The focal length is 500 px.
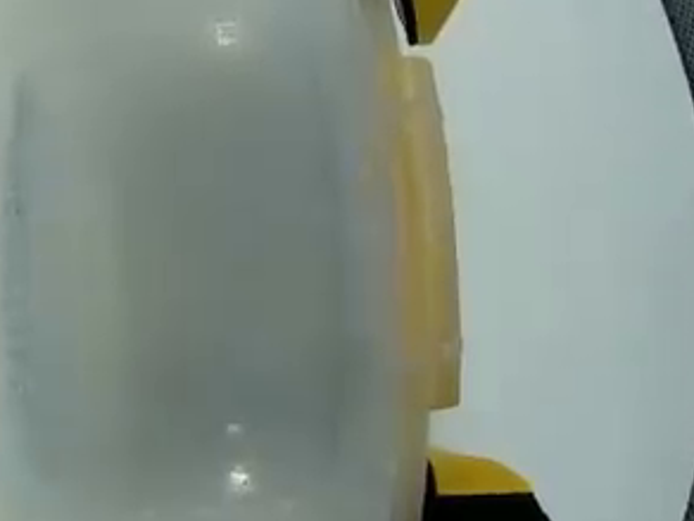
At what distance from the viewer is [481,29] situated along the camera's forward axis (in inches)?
6.73

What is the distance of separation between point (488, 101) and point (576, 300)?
0.254 ft

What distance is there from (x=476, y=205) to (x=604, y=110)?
77 mm

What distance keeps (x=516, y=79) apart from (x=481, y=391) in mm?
109

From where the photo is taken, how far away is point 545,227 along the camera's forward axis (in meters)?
0.17

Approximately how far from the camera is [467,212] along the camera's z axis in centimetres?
16.6

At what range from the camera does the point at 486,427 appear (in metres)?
0.17

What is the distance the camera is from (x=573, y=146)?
0.579 feet

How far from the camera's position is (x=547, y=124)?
17.4 cm

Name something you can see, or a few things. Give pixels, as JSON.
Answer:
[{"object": "clear plastic food container", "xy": [158, 243]}, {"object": "yellow latches", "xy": [431, 231]}]

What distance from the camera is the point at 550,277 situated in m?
0.17

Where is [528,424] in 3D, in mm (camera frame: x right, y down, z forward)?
(69, 58, 169)

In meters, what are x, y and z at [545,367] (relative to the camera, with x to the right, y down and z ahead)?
(0.074, 0.038, 0.170)

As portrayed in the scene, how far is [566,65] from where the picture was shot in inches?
7.02

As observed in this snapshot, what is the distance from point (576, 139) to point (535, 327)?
70mm
